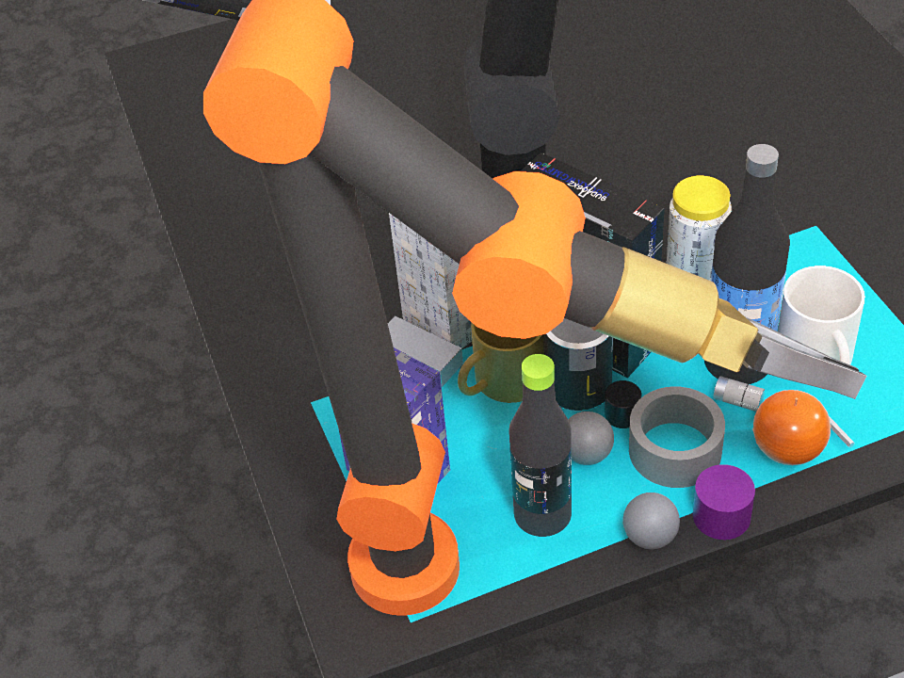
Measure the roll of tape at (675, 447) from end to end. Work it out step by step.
True size ~ 10.8 cm
Opposite edges: (673, 487), (679, 387)
Size in the image = sqrt((679 - 673)**2 + (487 - 387)**2) = 100 px
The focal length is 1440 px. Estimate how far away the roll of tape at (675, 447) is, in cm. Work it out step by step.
Distance = focal length * true size / size in the image = 1440 * 10.8 / 100 = 155.5 cm
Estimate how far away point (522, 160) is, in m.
1.693
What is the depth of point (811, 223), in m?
1.764
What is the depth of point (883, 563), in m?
2.162
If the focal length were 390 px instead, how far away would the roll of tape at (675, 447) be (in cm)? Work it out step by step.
Distance = focal length * true size / size in the image = 390 * 10.8 / 100 = 42.1 cm
